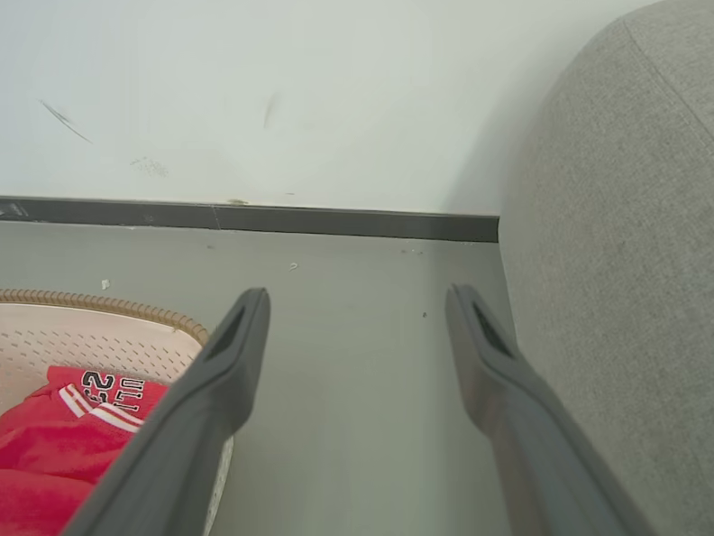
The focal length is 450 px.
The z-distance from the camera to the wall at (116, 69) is 45.6 cm.
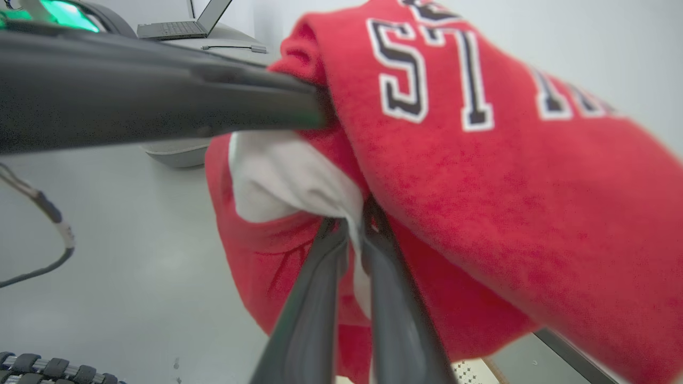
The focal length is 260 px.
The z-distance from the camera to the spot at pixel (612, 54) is 35.8 cm.
